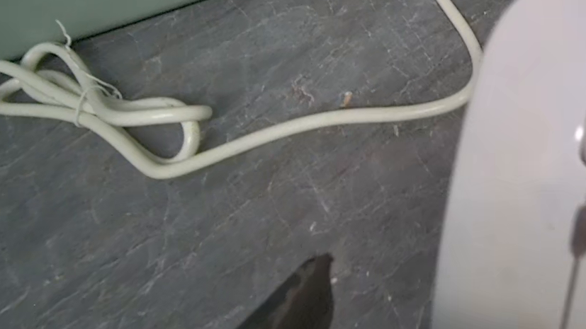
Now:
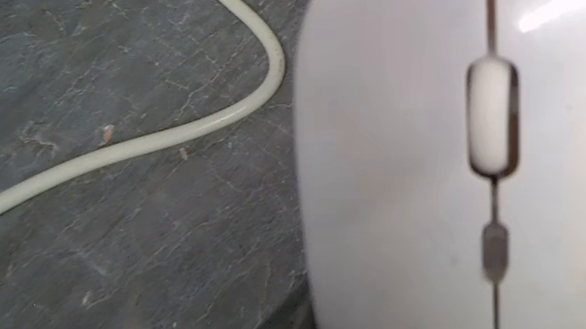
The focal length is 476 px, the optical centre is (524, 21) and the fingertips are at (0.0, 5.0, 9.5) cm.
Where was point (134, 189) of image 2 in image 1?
[357, 149]
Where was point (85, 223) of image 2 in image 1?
[321, 166]
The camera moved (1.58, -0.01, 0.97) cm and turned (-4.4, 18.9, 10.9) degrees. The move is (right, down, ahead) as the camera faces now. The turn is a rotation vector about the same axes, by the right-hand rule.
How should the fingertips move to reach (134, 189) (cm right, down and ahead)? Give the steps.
Match in image 1: (357, 149)
Lens distortion: small
With the camera's turn undone = (357, 149) rotated by (4.4, -18.9, -10.9) degrees = (188, 181)
Shift in x = 188 - 134 = 54 px
Pixels from centre = 188 - 524 = -336 px
Depth = (focal length * move right - pixels from centre * move ahead) / shift = (476 * 1.58 - (-336) * 0.97) / 54 = (752.08 - (-325.92)) / 54 = 1078 / 54 = 20.0 cm
Right of the camera: about -16.5 cm
Down from the camera: about 6.7 cm
From the fingertips = (right, down, depth) - fingertips = (-16.5, 6.7, 20.0) - (0.0, 5.0, 9.5) = (-16.5, 1.7, 10.5) cm
Would closing now pinch that exact spot? no
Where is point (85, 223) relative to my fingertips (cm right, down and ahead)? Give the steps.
Match in image 1: (321, 166)
Lens distortion: small
With the camera's turn undone = (321, 166) rotated by (4.4, -18.9, -10.9) degrees = (144, 213)
Shift in x = 144 - 85 = 59 px
Pixels from centre = 144 - 524 = -380 px
Depth = (focal length * move right - pixels from centre * move ahead) / shift = (476 * 1.58 - (-380) * 0.97) / 59 = (752.08 - (-368.6)) / 59 = 1120.68 / 59 = 19.0 cm
Right of the camera: about -17.6 cm
Down from the camera: about 7.6 cm
From the fingertips = (right, down, depth) - fingertips = (-17.6, 7.6, 19.0) - (0.0, 5.0, 9.5) = (-17.6, 2.6, 9.5) cm
Would closing now pinch that exact spot? no
